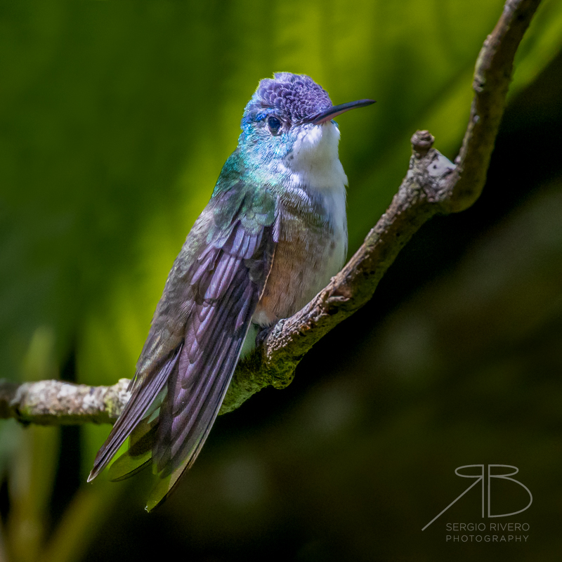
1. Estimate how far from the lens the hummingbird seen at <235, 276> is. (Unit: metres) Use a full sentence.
The hummingbird seen at <235, 276> is at a depth of 0.126 metres.
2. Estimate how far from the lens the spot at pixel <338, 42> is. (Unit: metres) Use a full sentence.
The spot at pixel <338, 42> is at a depth of 0.130 metres.
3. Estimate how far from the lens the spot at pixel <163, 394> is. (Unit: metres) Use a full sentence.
The spot at pixel <163, 394> is at a depth of 0.125 metres.
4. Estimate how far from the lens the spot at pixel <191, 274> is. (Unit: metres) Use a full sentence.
The spot at pixel <191, 274> is at a depth of 0.128 metres.
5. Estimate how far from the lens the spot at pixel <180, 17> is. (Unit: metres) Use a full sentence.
The spot at pixel <180, 17> is at a depth of 0.137 metres.
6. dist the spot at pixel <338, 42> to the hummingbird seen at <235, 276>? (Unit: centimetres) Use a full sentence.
Between the spot at pixel <338, 42> and the hummingbird seen at <235, 276>, the distance is 4.3 centimetres.
